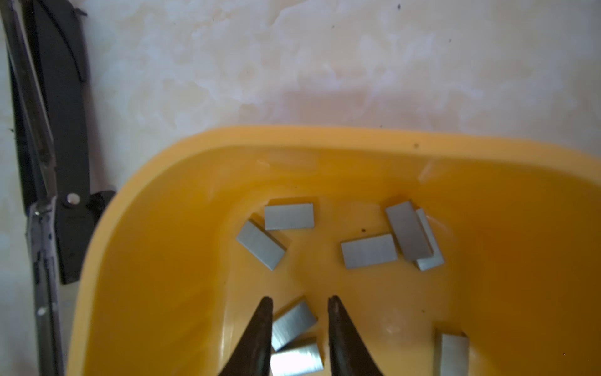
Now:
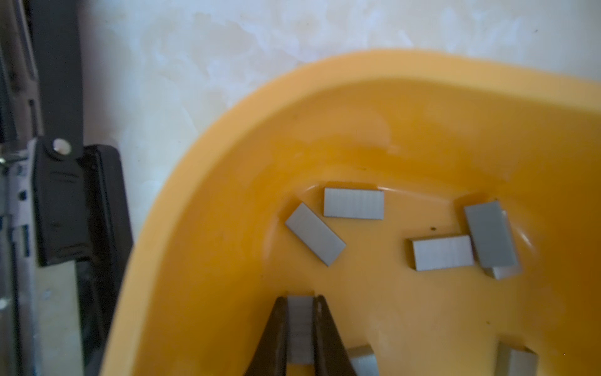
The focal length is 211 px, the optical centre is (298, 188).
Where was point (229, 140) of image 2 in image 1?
[129, 198]
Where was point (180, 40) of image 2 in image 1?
[154, 102]
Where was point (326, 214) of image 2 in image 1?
[266, 228]
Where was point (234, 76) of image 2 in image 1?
[195, 124]
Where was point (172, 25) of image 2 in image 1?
[147, 92]
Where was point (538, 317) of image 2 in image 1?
[470, 304]
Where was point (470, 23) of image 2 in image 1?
[383, 45]
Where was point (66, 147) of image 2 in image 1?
[77, 198]
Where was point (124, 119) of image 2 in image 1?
[119, 169]
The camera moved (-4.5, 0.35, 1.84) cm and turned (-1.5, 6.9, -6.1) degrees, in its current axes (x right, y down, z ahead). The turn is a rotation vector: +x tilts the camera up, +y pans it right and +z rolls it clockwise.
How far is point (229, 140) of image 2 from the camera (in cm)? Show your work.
Match in image 1: (129, 198)
Lens distortion: small
Without the rotation = (129, 198) rotated by (1.5, -6.9, 6.1) degrees = (83, 172)
Shift in x = 83 - 229 = -146 px
Pixels from centre = 83 - 298 = -215 px
Depth = (focal length * move right - pixels from centre * move ahead) / shift = (211 * (-4.5) - (-215) * 1.84) / (-146) = (-949.5 - (-395.6)) / (-146) = -553.9 / (-146) = 3.8 cm
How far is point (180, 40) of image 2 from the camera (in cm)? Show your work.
Match in image 1: (154, 102)
Lens distortion: small, but non-square pixels can throw off triangulation
Depth by eye: about 10.7 cm
